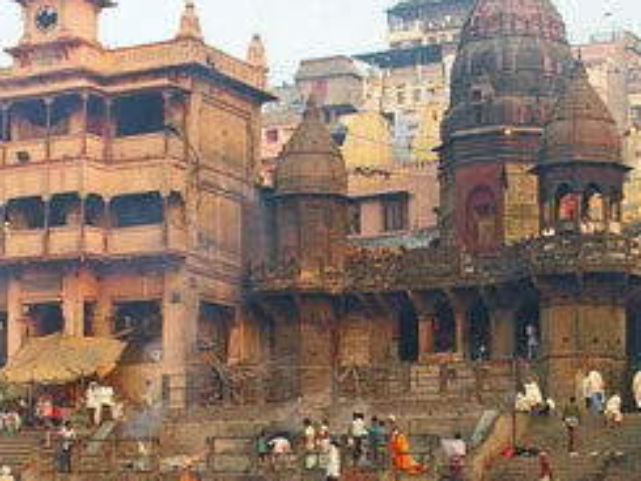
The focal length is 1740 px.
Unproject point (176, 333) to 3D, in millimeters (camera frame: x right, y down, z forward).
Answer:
(-4018, 2596, 48508)

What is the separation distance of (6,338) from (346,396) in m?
14.9

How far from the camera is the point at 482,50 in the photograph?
52995mm

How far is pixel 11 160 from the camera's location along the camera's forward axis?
2033 inches

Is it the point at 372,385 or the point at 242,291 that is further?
the point at 242,291

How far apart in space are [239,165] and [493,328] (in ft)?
36.3

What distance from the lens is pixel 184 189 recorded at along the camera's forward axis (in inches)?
1950

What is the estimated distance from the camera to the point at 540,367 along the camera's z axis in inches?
1654

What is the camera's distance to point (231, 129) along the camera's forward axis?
52.7 meters

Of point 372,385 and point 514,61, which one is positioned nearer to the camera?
point 372,385

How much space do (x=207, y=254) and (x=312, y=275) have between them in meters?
3.72

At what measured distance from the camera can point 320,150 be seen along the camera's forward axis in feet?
162

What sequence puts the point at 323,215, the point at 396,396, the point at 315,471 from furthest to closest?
the point at 323,215 > the point at 396,396 > the point at 315,471

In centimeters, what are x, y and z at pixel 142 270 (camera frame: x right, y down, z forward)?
(-508, 86, 4971)

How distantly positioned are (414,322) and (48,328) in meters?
11.0

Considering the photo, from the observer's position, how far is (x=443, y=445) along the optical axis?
110 feet

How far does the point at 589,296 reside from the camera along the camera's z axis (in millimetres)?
42463

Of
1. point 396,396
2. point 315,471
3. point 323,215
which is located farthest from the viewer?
point 323,215

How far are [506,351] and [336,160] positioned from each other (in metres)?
8.21

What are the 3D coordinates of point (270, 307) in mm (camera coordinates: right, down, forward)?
(-1399, 1881, 48886)

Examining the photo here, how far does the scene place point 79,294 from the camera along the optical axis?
4978cm

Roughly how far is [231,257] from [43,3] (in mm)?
9434

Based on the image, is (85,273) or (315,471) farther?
(85,273)
